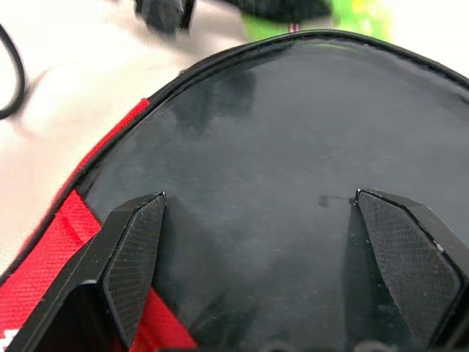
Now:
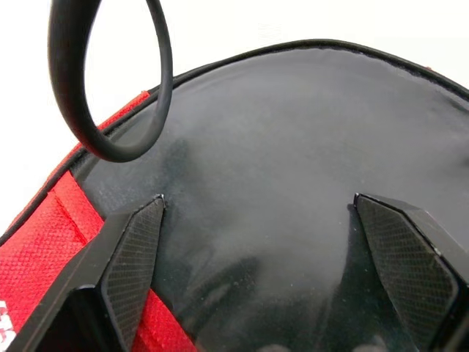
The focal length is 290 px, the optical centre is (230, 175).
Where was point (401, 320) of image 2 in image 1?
on the gripper
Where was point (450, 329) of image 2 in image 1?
on the gripper
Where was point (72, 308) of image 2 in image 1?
on the gripper
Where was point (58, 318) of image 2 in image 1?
on the gripper
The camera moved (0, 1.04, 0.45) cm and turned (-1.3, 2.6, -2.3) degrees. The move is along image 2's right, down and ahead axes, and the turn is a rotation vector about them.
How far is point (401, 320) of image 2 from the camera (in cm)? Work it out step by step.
In image 1: it moves with the camera, so can't triangulate
Depth by eye ≈ 7.6 cm
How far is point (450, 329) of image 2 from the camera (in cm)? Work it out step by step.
In image 1: it moves with the camera, so can't triangulate
Depth by eye ≈ 6.1 cm
